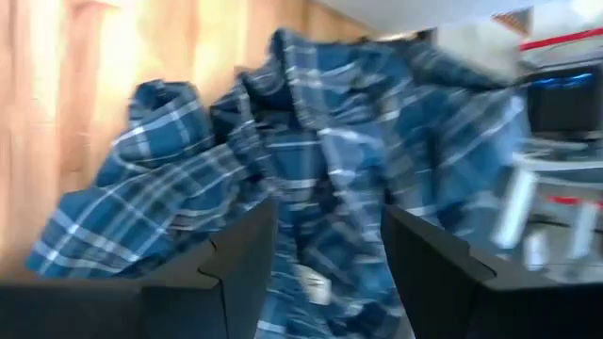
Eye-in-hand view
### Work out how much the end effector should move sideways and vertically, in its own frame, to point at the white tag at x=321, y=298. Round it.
Right: 1 cm, then down: 12 cm.

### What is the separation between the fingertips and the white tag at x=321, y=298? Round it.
About 15 cm.

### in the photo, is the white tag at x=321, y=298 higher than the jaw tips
No.

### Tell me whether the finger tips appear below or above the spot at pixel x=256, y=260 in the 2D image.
Above.

